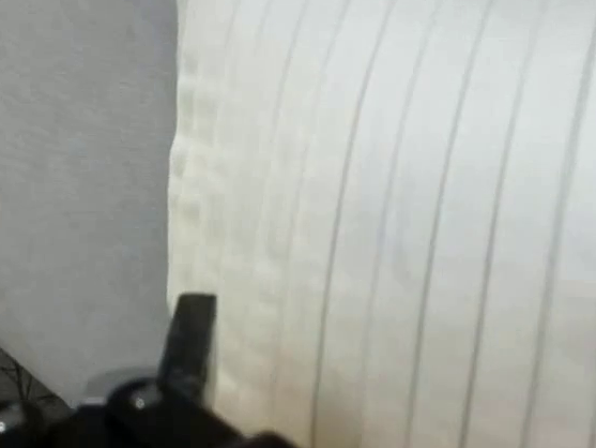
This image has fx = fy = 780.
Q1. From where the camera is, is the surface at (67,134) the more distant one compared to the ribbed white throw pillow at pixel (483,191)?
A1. Yes.

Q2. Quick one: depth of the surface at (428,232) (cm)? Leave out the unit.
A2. 18.7

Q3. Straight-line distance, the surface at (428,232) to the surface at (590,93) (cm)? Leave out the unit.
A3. 4.6

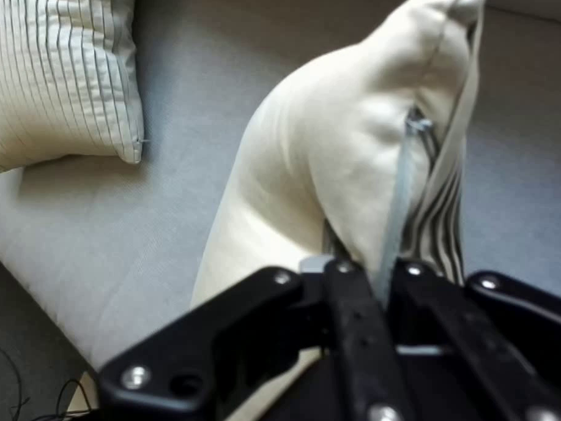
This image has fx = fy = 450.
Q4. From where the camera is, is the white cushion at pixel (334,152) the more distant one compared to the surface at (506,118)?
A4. No.

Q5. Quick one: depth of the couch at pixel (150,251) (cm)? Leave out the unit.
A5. 58.0

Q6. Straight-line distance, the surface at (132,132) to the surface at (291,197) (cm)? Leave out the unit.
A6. 47.5

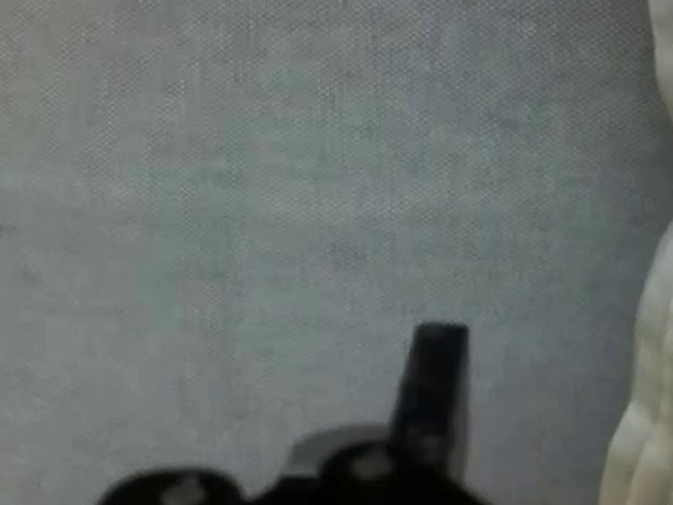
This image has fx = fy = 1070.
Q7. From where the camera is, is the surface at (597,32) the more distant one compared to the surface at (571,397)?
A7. No.

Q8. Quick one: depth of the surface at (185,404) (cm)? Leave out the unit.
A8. 39.0

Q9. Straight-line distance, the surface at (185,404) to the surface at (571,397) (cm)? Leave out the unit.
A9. 13.5

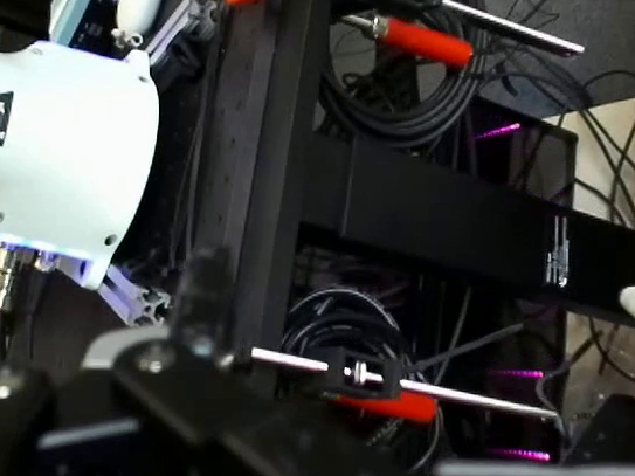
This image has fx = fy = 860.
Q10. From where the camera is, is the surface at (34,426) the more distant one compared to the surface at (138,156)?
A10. No.

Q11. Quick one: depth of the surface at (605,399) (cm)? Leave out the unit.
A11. 93.4

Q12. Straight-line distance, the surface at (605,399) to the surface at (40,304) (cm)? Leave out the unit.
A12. 59.0

